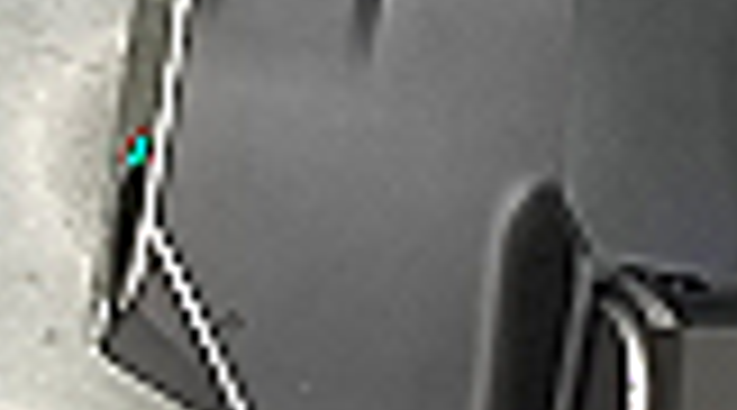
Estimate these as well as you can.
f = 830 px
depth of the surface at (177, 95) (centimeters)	43.1
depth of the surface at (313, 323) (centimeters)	43.1
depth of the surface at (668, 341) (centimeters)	38.9
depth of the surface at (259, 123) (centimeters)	44.0
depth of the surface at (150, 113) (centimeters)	45.1
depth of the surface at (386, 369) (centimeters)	43.6
